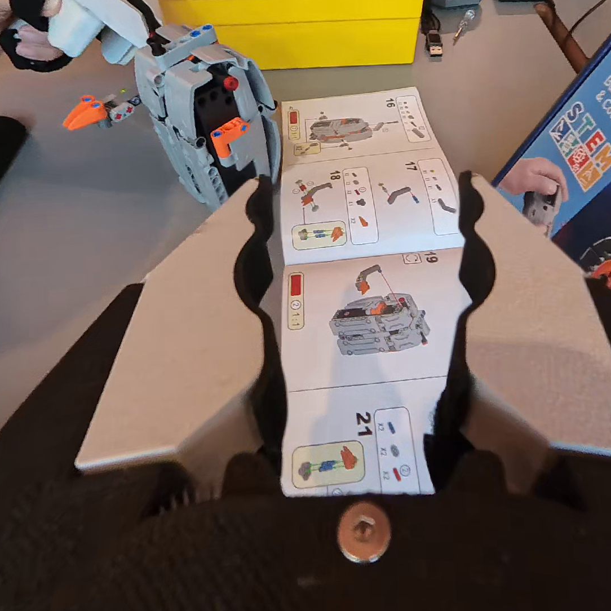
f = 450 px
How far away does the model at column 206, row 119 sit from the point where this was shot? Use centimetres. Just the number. 26.1
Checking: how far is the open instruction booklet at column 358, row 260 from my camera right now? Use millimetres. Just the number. 295
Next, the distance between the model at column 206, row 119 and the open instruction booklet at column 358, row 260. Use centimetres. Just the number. 12.7
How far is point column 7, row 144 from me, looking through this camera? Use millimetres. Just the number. 390
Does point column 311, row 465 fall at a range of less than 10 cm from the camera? nope
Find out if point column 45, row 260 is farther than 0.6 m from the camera nope
